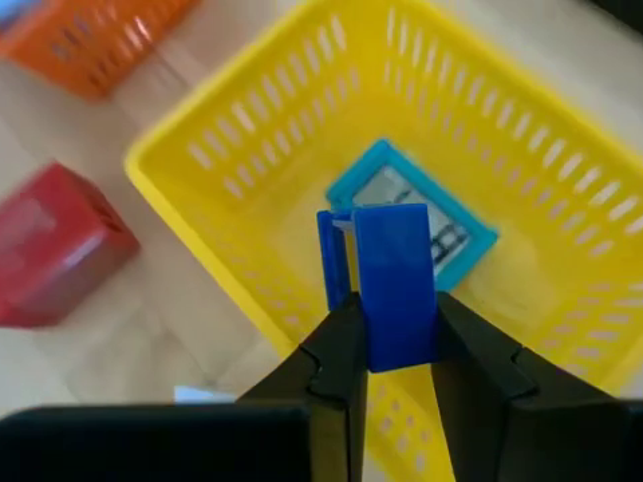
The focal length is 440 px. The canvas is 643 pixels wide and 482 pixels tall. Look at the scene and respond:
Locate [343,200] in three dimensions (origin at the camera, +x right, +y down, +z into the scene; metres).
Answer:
(0.009, -0.016, 0.175)

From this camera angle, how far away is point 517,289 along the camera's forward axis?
165 millimetres

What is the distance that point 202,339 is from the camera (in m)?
0.188

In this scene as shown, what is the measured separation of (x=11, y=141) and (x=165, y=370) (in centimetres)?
14.6

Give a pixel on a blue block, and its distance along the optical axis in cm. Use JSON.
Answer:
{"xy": [397, 284], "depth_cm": 9.1}

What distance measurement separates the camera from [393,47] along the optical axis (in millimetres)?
169

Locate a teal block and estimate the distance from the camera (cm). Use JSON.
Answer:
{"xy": [406, 228], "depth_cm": 9.2}

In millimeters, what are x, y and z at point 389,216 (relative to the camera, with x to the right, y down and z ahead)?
(15, -5, 92)

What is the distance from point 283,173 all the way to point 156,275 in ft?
0.237

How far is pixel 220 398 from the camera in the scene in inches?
7.04

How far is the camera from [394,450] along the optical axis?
4.63 inches

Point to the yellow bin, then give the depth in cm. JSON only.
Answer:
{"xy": [578, 228], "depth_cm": 15.3}

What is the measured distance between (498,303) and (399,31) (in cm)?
11.1

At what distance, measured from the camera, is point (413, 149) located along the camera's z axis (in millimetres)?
186

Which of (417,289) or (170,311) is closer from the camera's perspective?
(417,289)

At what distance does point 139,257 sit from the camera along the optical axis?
0.203m

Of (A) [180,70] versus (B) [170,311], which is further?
(A) [180,70]

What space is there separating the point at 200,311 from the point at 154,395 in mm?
38

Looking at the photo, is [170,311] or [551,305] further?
[170,311]

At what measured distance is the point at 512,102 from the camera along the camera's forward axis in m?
0.140
